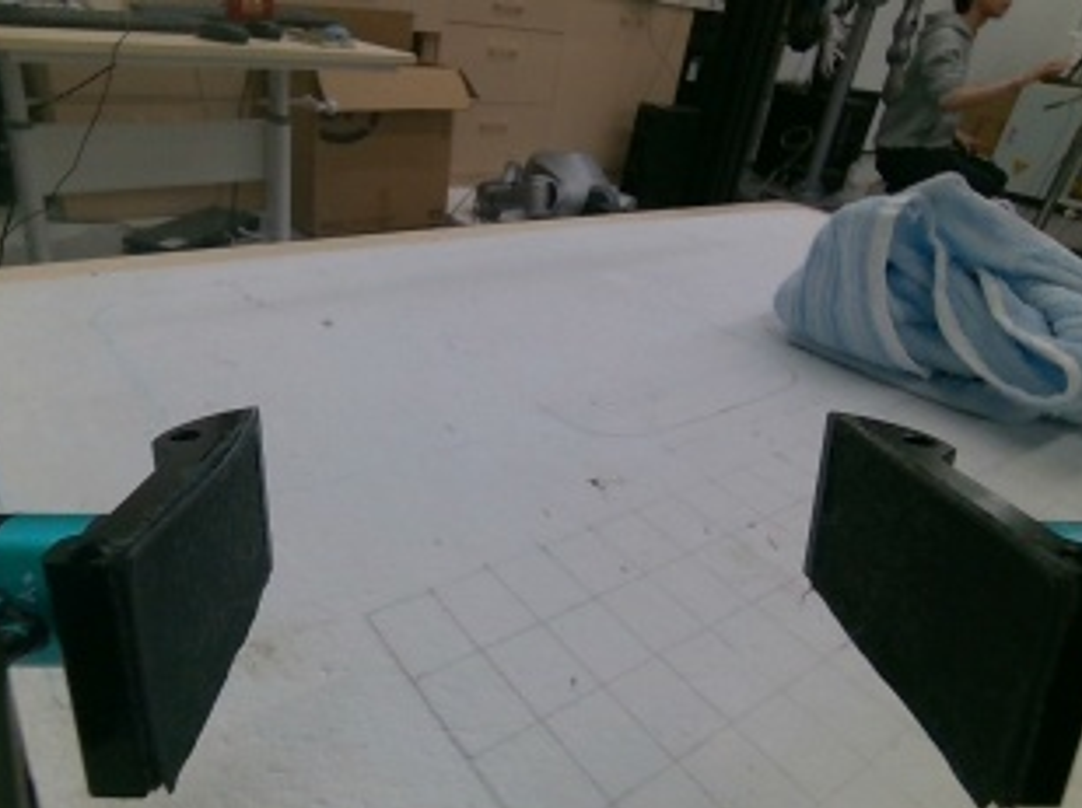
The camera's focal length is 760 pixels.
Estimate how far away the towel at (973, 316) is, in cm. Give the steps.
Real size ≈ 8.4 cm
Opposite edges: (938, 400), (1015, 219)
Size in pixels = √((1015 − 938)² + (400 − 219)²) = 197 px
Depth = focal length × real size ÷ size in pixels = 760 × 8.4 ÷ 197 = 32.4 cm
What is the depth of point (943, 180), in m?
0.336
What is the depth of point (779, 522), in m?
0.252
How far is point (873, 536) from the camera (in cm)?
8.8
